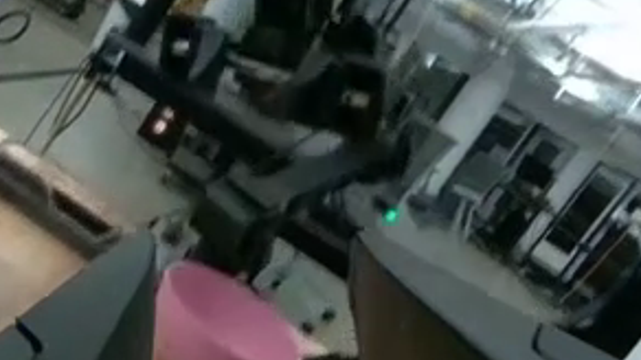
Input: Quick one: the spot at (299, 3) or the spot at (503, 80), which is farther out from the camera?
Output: the spot at (503, 80)
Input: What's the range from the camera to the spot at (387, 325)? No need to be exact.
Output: 0.1m
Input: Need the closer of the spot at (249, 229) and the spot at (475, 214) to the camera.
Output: the spot at (249, 229)
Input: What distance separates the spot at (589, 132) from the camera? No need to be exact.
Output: 5.4m
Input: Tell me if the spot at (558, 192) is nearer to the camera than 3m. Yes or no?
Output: no
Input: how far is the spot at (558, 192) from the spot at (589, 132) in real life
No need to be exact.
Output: 0.5m
